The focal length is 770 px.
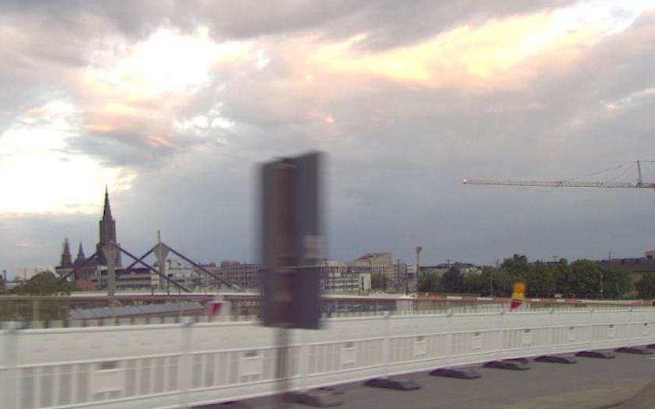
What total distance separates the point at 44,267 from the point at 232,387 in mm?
57468

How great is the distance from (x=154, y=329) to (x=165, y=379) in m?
0.54

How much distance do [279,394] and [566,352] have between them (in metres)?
10.4

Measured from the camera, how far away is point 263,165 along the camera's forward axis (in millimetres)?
4557

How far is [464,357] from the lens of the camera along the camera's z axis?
14.0 m

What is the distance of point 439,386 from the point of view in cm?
1166

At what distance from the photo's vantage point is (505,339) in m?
15.4

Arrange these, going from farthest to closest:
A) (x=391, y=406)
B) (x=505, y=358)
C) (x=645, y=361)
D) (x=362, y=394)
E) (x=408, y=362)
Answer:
(x=645, y=361), (x=505, y=358), (x=408, y=362), (x=362, y=394), (x=391, y=406)

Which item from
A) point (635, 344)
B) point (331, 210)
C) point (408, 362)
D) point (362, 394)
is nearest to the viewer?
point (331, 210)

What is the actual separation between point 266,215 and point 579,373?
36.0 feet

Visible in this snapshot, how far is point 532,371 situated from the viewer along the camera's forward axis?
46.6 feet

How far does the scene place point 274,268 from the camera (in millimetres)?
4405

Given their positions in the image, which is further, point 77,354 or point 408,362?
point 408,362

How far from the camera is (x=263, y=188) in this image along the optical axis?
4540 millimetres

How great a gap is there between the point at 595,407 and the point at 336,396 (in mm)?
3050

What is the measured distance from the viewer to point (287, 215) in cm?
433

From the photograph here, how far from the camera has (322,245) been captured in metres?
4.18

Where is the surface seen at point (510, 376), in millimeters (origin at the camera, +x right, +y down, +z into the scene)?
(3053, 2797, 13281)

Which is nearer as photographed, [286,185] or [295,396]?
[286,185]

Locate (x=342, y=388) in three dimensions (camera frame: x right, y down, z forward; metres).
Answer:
(0.20, 2.52, 10.95)

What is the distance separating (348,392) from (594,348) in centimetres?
997

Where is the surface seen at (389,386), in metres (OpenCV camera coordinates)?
(0.90, 2.59, 11.46)

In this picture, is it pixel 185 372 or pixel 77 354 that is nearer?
pixel 77 354
